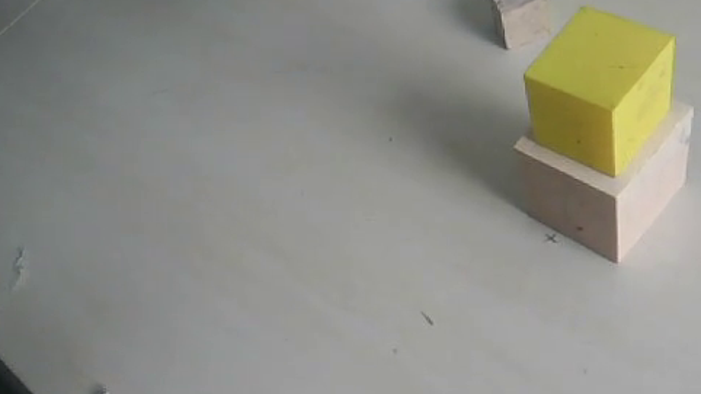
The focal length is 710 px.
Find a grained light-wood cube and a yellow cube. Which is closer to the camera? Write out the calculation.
Grained light-wood cube: at (602, 212), depth ≈ 45.2 cm
Yellow cube: at (599, 83), depth ≈ 39.1 cm
Depths: 39.1 < 45.2
Closer to the camera: yellow cube
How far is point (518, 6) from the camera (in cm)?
58.4
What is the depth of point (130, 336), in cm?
55.4
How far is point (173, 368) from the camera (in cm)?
53.2
